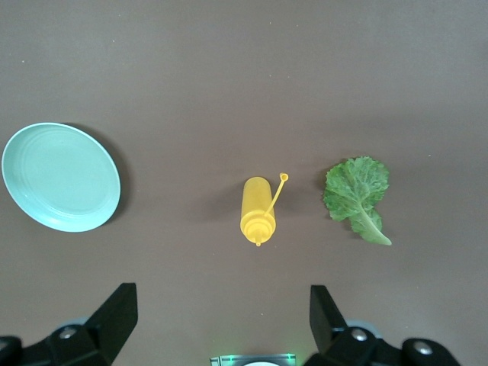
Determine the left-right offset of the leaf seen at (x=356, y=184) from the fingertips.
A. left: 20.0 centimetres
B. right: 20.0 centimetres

B. right: 20.0 centimetres

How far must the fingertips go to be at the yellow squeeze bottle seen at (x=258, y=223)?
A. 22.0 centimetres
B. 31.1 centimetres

A. 22.0 centimetres

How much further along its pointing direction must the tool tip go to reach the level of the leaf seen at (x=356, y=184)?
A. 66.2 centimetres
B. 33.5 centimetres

B. 33.5 centimetres

